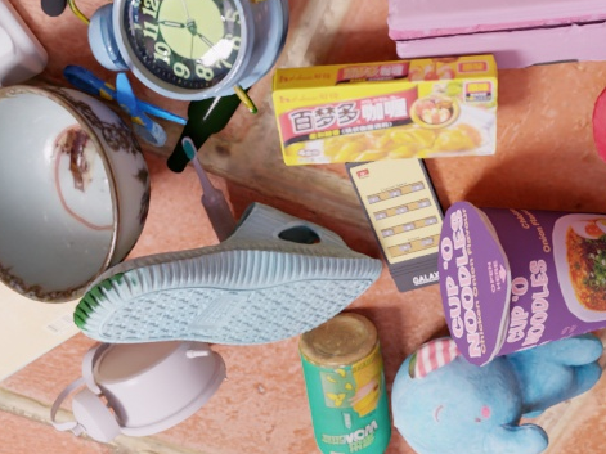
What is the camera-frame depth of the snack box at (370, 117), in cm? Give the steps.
Opposite edges: (275, 117), (497, 105)
Actual size parallel to the image plane: about 15.6 cm
Apparent size = sqrt((497 - 275)^2 + (117 - 105)^2) = 222 px
Focal length: about 1180 px
Depth = focal length * actual size / apparent size = 1180 * 15.6 / 222 = 82.9 cm
